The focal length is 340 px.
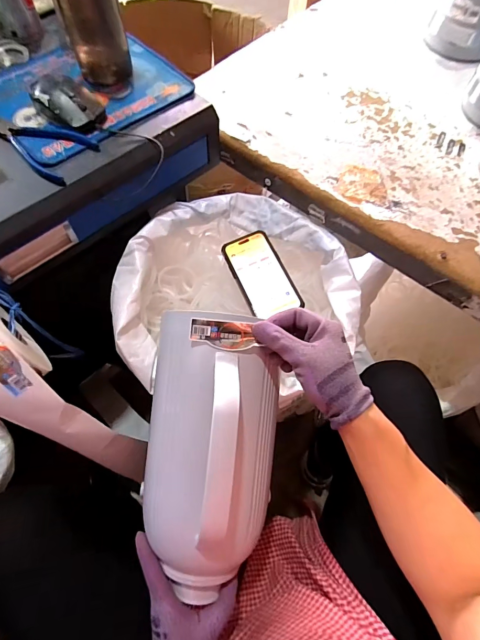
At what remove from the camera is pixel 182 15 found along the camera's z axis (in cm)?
113.9

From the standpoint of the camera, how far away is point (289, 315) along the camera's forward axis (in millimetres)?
373

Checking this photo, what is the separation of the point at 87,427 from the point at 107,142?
0.37 metres

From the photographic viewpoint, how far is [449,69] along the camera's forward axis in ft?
2.31

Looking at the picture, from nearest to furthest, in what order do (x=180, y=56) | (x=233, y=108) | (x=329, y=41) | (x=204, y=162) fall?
(x=204, y=162) < (x=233, y=108) < (x=329, y=41) < (x=180, y=56)

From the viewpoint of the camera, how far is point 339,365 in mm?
342

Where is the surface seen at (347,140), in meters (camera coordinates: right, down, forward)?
(0.184, -0.307, 0.594)

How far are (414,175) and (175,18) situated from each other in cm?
107.5

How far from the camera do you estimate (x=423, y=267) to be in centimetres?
49.4

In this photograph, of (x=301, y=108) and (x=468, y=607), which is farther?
(x=301, y=108)

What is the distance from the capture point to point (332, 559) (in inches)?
18.16

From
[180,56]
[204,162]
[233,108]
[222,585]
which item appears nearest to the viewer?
[222,585]

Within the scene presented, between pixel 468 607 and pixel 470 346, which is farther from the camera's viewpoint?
pixel 470 346

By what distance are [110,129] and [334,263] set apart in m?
0.38

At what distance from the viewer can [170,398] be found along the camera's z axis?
38.3 cm

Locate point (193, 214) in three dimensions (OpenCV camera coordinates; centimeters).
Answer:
(-7.7, -17.3, 56.3)

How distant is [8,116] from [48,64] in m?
0.12

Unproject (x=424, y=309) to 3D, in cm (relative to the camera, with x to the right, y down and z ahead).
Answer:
(42.9, -2.4, 79.7)

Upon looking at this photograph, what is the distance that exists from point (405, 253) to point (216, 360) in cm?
32.8

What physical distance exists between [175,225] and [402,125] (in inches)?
17.55

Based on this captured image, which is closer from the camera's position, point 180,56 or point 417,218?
point 417,218

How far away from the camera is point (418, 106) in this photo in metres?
0.64

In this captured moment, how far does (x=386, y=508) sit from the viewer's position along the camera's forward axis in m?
0.34
